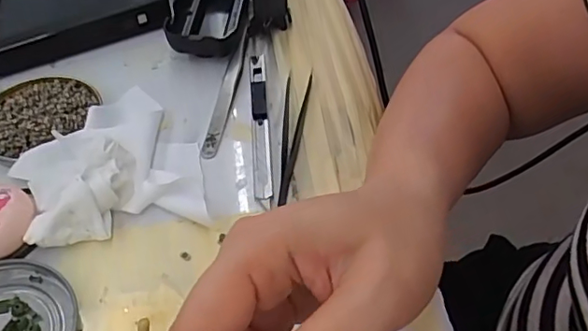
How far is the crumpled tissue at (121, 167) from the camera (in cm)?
32.7
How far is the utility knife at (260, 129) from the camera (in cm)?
35.1
